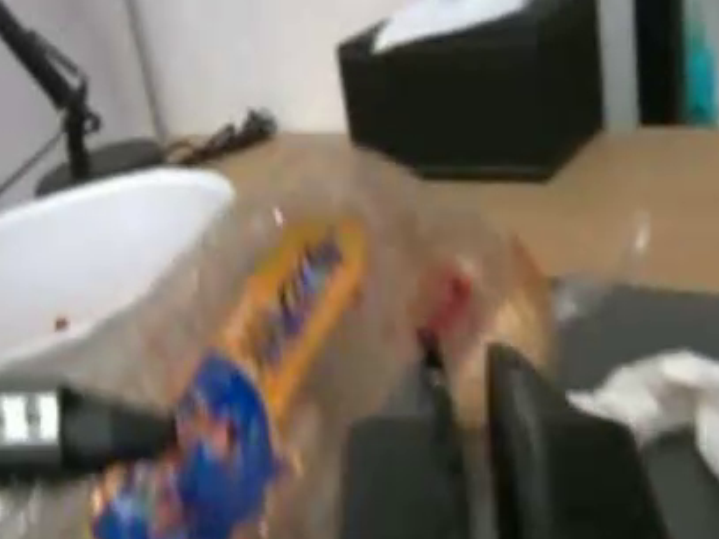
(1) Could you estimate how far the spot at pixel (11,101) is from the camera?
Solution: 1263 mm.
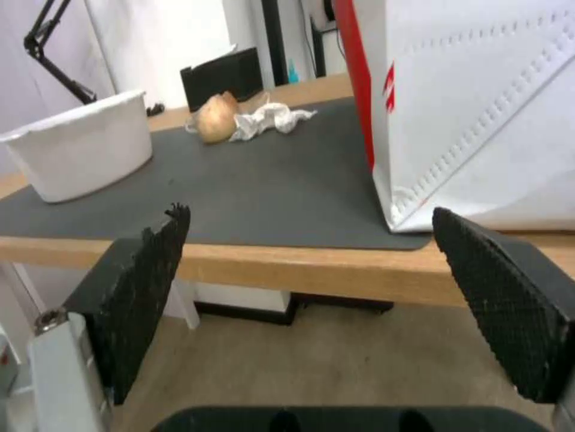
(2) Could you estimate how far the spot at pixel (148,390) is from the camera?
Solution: 1170 mm.
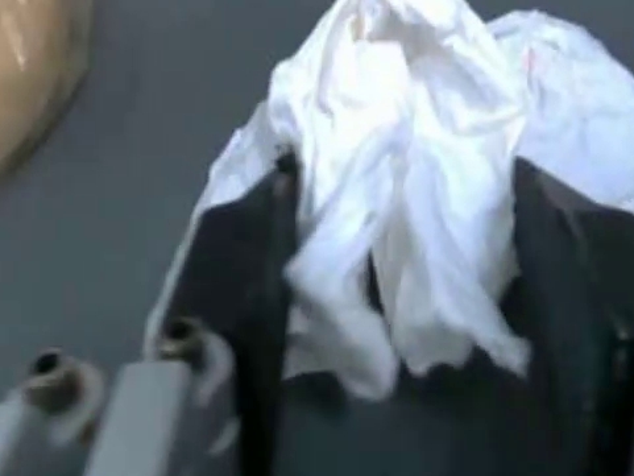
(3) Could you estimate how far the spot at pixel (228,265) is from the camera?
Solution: 95 mm.
